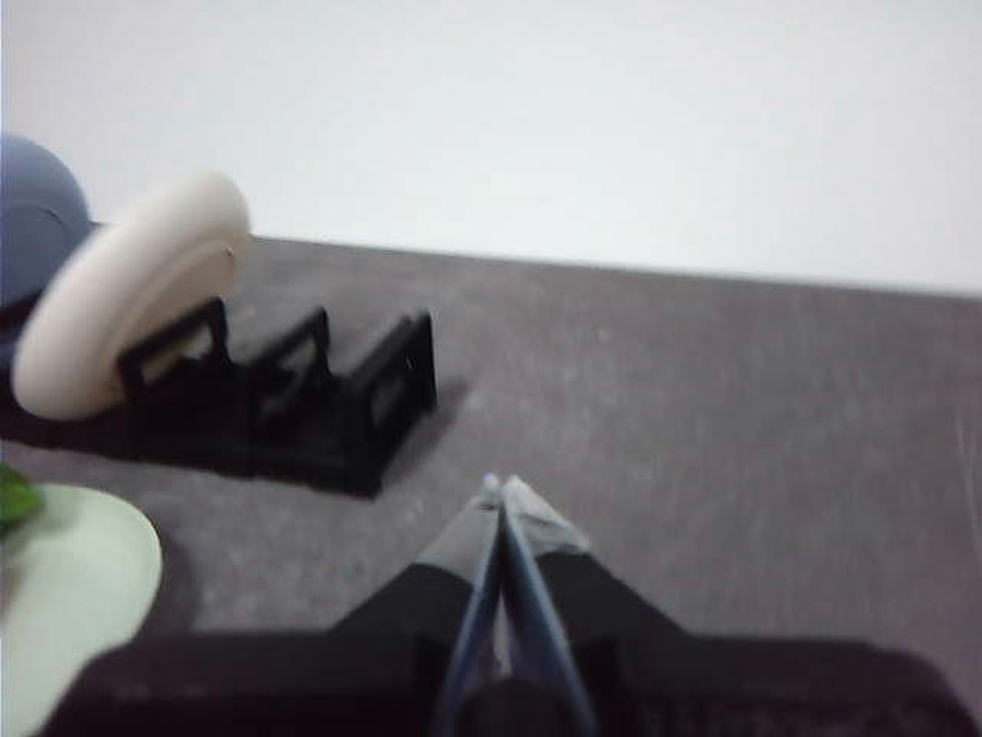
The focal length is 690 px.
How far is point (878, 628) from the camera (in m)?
0.332
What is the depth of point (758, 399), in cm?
52.3
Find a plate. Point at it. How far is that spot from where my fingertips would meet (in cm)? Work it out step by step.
Where the fingertips would meet: pixel (502, 499), depth ≈ 13.4 cm
Plate: pixel (172, 254), depth ≈ 40.9 cm
Forward = object depth - fingertip depth = 40.9 - 13.4 = 27.5 cm
Right of the fingertips ≈ -19.4 cm
Down from the fingertips ≈ -9.2 cm
Distance = sqrt(forward^2 + right^2 + down^2) = sqrt(27.5^2 + (-19.4)^2 + (-9.2)^2) = 34.9 cm
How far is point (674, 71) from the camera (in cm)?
68.3
